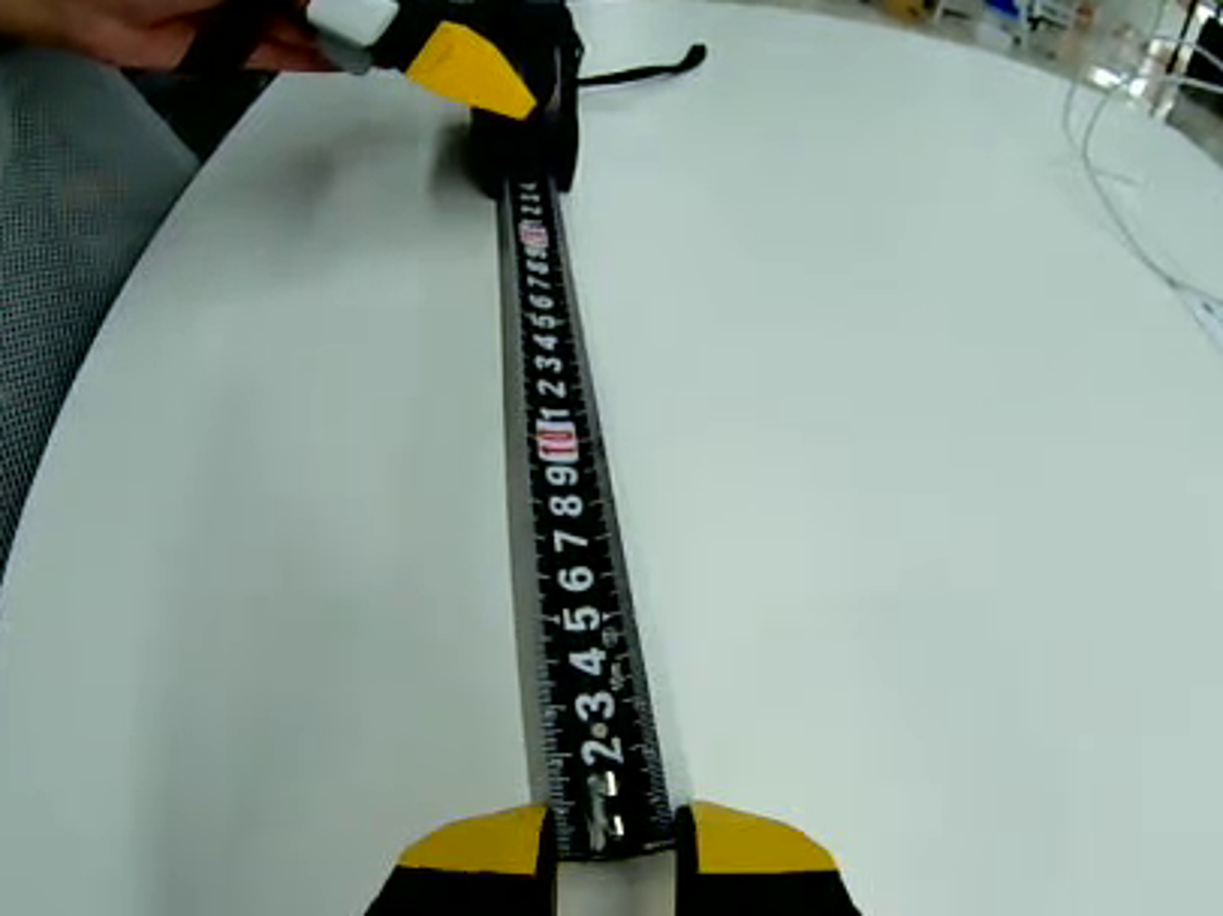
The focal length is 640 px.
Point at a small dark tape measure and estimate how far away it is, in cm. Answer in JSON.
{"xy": [594, 703], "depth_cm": 12.2}
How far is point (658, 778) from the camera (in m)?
0.113
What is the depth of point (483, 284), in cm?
21.9
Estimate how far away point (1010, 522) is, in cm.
17.2
